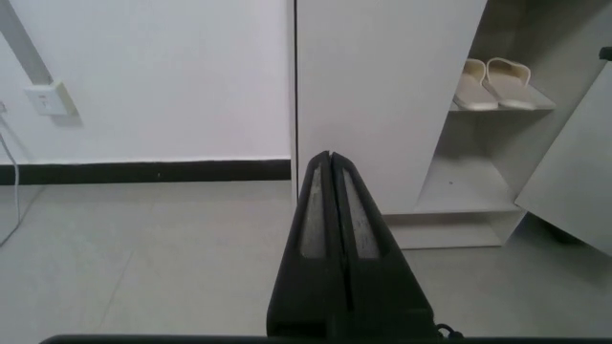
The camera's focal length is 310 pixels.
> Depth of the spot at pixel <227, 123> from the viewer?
85.7 cm
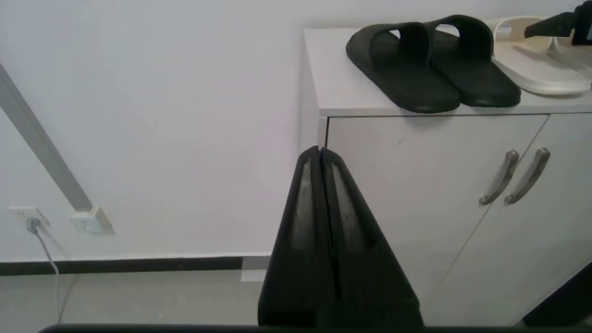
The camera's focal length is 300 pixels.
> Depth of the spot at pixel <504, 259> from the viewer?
57.1 cm
